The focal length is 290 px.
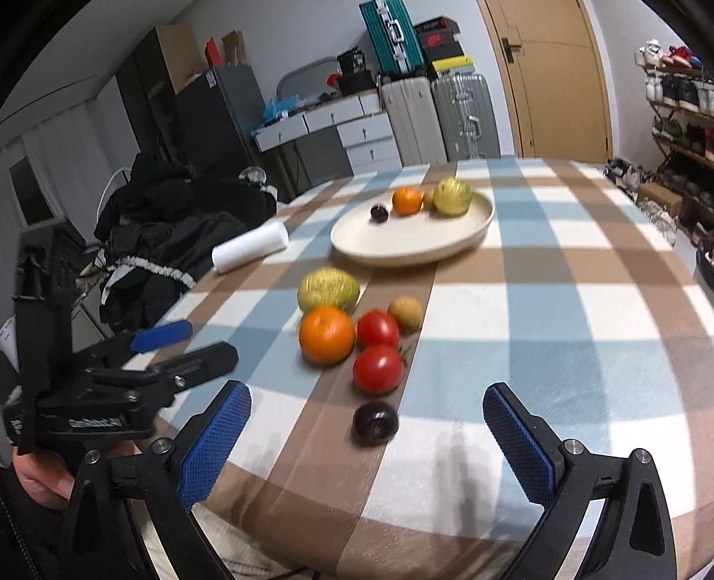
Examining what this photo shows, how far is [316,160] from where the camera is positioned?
94.94 inches

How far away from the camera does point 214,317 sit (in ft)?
1.089

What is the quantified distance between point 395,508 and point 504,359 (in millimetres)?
115

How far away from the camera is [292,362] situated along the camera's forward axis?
0.228 m

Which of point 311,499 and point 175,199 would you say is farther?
point 175,199

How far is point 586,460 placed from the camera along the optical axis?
0.050 metres

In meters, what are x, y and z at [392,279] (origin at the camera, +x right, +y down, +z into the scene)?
(0.035, -0.011, 0.282)

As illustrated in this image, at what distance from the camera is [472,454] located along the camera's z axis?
12.7 cm

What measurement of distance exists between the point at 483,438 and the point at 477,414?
0.054 feet

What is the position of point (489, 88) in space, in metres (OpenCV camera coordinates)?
(1.043, -1.664, 1.724)

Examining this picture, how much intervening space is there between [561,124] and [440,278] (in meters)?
2.620

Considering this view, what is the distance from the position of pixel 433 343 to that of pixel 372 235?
8.24 inches

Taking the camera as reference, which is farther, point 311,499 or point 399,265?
point 399,265

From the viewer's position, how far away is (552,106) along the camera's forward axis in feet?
5.326

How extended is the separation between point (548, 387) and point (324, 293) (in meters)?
0.177

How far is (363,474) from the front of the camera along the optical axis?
0.136 metres

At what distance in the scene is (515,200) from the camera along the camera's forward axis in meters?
0.356

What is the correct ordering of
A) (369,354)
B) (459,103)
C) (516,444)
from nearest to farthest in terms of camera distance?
1. (516,444)
2. (369,354)
3. (459,103)

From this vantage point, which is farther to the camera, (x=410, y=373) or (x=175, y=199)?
(x=175, y=199)

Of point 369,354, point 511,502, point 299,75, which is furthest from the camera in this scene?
point 299,75

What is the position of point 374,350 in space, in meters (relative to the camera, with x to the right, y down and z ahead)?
(0.011, 0.037, 0.176)

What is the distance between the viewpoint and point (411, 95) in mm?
1507

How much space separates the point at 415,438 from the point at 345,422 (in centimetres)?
4.7
